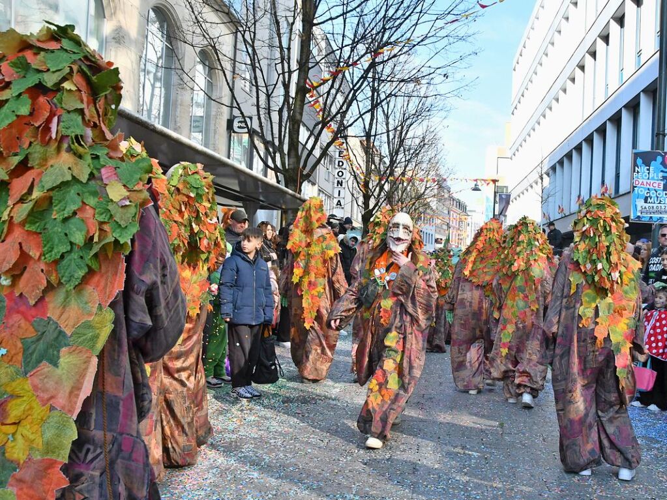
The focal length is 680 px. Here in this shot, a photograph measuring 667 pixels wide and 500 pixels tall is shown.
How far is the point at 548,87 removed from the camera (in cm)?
4550

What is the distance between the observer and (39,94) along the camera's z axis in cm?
221

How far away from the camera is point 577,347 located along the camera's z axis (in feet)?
17.1

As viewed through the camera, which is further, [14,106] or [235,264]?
[235,264]

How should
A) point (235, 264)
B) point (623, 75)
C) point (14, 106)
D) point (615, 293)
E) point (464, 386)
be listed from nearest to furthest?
1. point (14, 106)
2. point (615, 293)
3. point (235, 264)
4. point (464, 386)
5. point (623, 75)

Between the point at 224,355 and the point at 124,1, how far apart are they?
7621mm

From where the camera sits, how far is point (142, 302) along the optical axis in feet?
7.66

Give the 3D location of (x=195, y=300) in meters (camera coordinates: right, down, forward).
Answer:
(-1.00, 0.37, 4.97)

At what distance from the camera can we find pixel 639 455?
5039 mm

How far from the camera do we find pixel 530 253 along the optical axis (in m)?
8.05

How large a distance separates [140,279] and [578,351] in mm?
3901

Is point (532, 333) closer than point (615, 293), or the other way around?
point (615, 293)

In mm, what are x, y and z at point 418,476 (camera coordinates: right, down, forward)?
(619, 1643, 4945)

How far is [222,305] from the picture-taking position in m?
6.74

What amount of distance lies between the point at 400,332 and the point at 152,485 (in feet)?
11.9

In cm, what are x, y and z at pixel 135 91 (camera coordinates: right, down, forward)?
(-376, -301, 1297)

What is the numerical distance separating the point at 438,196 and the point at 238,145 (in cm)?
2738

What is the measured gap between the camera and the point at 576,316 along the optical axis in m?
5.31

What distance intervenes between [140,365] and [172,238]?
2330 mm

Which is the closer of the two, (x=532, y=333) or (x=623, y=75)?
(x=532, y=333)

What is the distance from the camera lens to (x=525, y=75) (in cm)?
5703

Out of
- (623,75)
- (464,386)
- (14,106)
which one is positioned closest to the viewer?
(14,106)

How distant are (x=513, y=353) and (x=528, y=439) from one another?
190 cm
